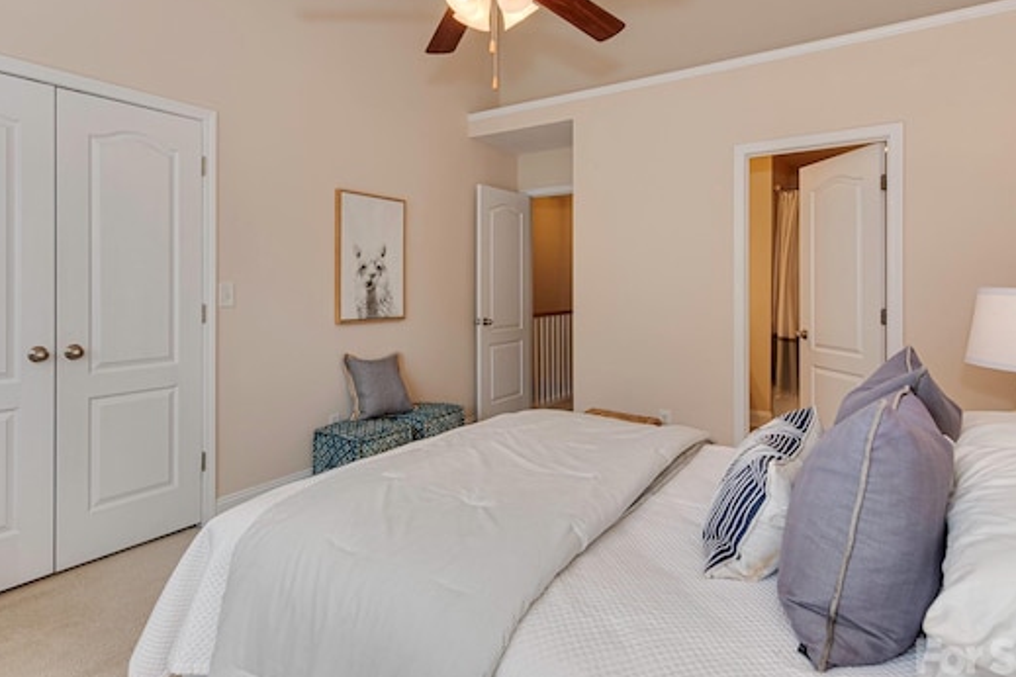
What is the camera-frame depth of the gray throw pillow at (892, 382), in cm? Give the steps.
Opposite edges: (840, 404), (962, 424)
Actual size parallel to the image plane ≈ 29.5 cm
Size in pixels = √((962 − 840)² + (424 − 404)²) = 124 px
Focal length ≈ 590 px
Depth = focal length × actual size / size in pixels = 590 × 29.5 / 124 = 140.4 cm
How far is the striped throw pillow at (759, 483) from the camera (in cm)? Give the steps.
Opposite edges: (793, 410), (742, 580)
Actual size parallel to the image plane ≈ 38.1 cm
Size in pixels = √((793 − 742)² + (580 − 410)²) = 177 px
Depth = focal length × actual size / size in pixels = 590 × 38.1 / 177 = 127.0 cm
